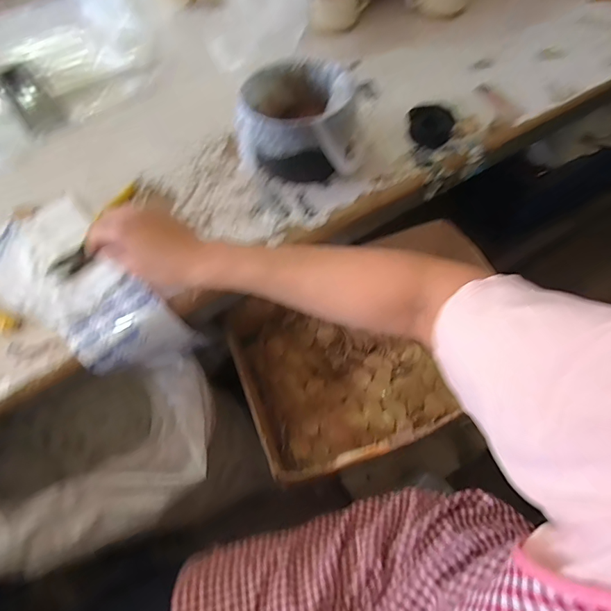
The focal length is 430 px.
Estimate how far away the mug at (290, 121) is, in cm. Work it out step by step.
Endpoints: (300, 60), (301, 184)
Physical size ≈ 16.7 cm
Size in pixels = sqrt((301 - 300)^2 + (184 - 60)^2) = 124 px
Depth = focal length * physical size / size in pixels = 430 * 16.7 / 124 = 57.9 cm
